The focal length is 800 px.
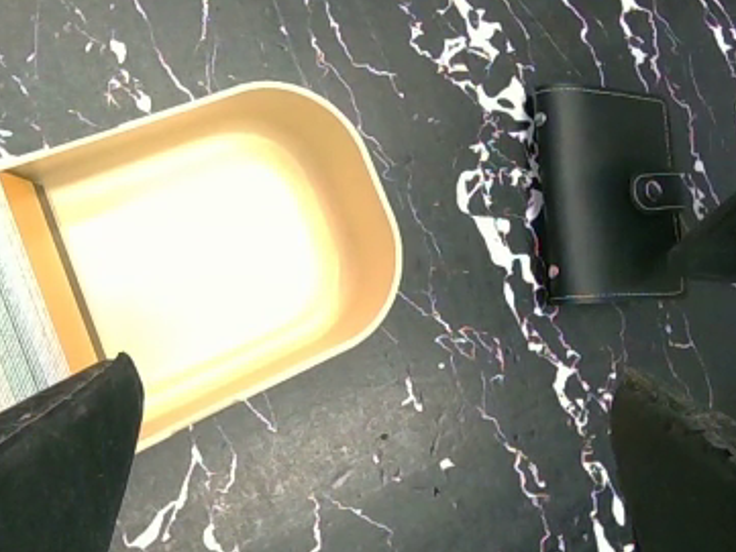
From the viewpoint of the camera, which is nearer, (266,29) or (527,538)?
(266,29)

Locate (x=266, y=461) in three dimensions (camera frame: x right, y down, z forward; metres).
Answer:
(-0.040, 0.074, 0.318)

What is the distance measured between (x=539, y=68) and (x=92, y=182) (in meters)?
0.221

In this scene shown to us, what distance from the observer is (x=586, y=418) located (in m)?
0.384

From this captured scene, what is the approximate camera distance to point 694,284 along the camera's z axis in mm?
423

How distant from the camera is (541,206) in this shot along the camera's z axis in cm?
38.6

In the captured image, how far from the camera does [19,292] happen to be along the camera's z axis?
0.235 metres

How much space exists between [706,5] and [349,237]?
0.270 metres

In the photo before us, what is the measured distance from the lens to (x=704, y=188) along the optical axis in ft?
1.419

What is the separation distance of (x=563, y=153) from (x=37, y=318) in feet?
0.807

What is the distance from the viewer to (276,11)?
1.113ft

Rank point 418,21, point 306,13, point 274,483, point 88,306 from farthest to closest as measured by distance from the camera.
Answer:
point 418,21 > point 306,13 > point 274,483 > point 88,306

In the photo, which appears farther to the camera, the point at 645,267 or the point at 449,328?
the point at 645,267

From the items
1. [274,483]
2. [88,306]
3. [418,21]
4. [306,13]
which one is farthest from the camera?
[418,21]

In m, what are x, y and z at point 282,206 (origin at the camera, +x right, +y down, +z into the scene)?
(-0.035, -0.028, 0.327)

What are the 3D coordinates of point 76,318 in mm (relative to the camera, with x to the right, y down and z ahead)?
(-96, 14, 266)

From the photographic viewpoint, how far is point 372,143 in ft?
1.153

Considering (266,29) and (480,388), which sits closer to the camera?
(266,29)

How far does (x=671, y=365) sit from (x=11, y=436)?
369mm

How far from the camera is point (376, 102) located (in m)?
0.355

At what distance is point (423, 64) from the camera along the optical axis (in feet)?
1.203

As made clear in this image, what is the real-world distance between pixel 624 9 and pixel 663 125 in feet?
0.229

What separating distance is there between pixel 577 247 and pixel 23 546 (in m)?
0.308
